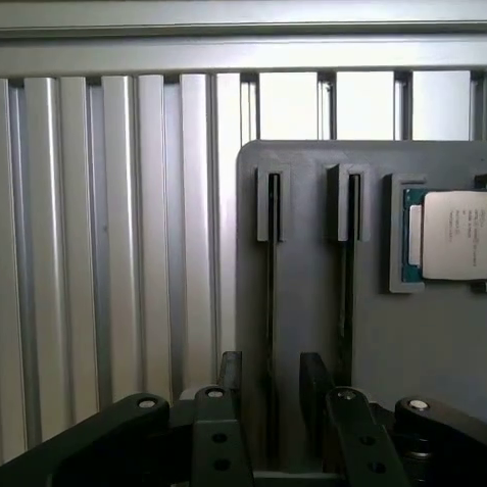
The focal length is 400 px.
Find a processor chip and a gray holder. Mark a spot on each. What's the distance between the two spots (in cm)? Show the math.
Processor chip: at (455, 235), depth ≈ 18.9 cm
Gray holder: at (444, 337), depth ≈ 20.5 cm
Gap across the image ≈ 5.2 cm
Depth gap = 20.5 − 18.9 = 1.6 cm
Straight-line distance = √(gap across the image² + depth gap²) = √(5.2² + 1.6²) = 5.4 cm
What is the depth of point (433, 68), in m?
0.21
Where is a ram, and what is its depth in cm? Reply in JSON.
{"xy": [274, 296], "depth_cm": 20.2}
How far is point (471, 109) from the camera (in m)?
0.21
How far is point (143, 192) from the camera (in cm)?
21.0
